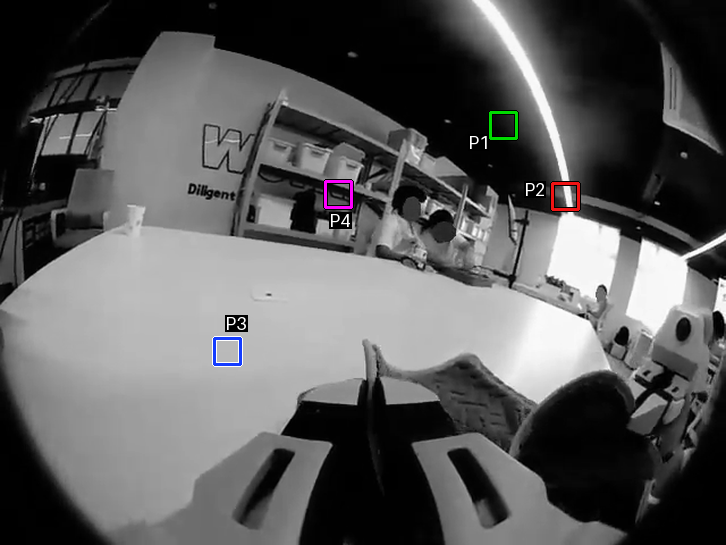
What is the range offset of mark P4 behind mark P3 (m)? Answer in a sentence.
Mark P4 sits 2.66 m further back.
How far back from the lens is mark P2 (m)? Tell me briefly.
Approximately 3.15 m.
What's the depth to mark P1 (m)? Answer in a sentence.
Its depth is about 2.41 m.
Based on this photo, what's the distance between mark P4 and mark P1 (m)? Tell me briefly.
Somewhere around 2.46 m.
